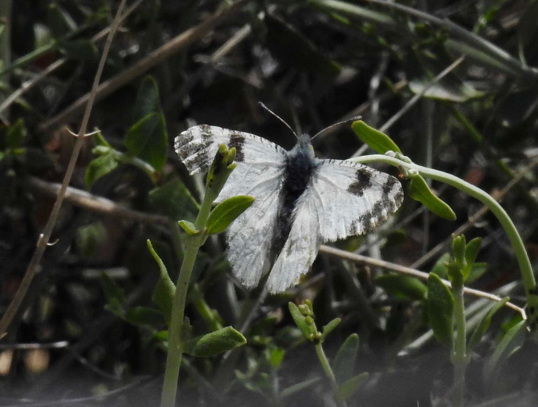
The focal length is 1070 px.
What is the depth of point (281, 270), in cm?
19.0
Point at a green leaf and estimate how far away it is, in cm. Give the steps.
Position in the image: (163, 287)
Edge pixels: (148, 239), (169, 324)
Size in pixels = √((169 − 148)² + (324 − 239)²) = 88 px
Real size ≈ 1.4 cm
Depth = focal length × real size / size in pixels = 1070 × 1.4 / 88 = 17.0 cm
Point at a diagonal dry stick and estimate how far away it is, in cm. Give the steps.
Position in the image: (410, 272)
Edge pixels: (321, 246), (524, 311)
Size in pixels = √((524 − 321)² + (311 − 246)²) = 213 px
Real size ≈ 4.2 cm
Depth = focal length × real size / size in pixels = 1070 × 4.2 / 213 = 21.1 cm
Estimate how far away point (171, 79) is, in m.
0.263
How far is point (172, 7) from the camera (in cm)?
26.7
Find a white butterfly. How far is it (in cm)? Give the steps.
Position in the image: (289, 202)
Edge pixels: (176, 152), (374, 226)
Size in pixels = √((374 − 176)² + (226 − 152)²) = 211 px
Real size ≈ 3.9 cm
Depth = focal length × real size / size in pixels = 1070 × 3.9 / 211 = 19.8 cm
